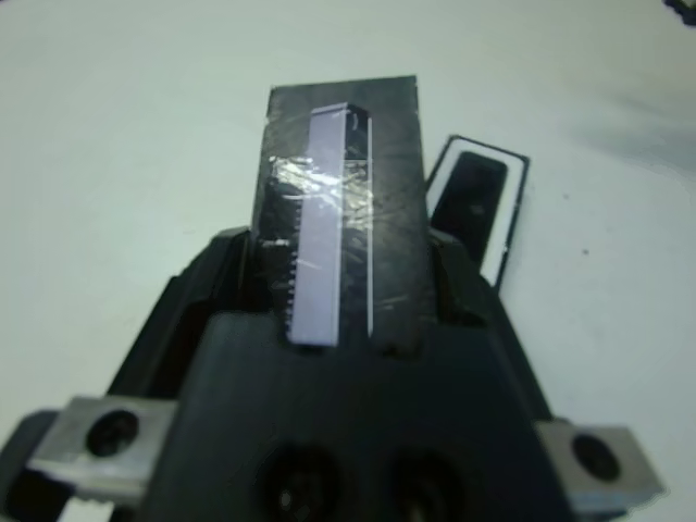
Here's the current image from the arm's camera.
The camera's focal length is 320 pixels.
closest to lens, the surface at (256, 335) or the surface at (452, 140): the surface at (256, 335)
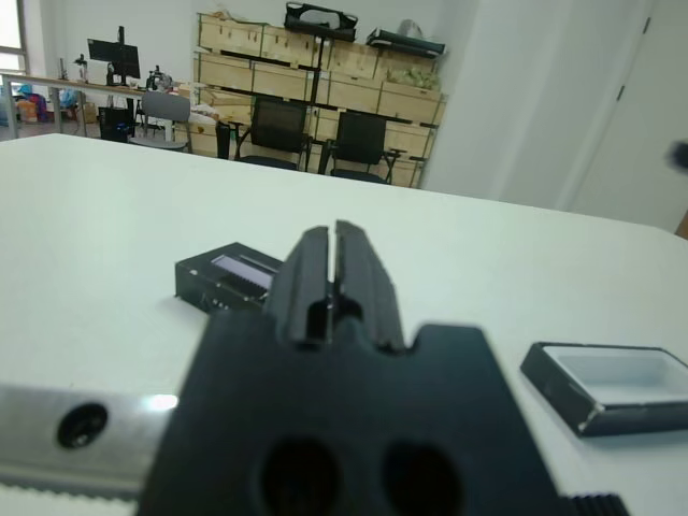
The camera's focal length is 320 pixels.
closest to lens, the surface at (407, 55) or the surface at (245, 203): the surface at (245, 203)
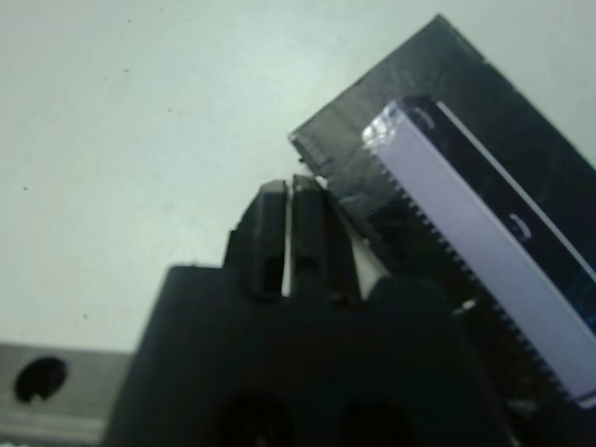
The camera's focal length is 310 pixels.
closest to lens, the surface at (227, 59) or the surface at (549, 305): the surface at (549, 305)
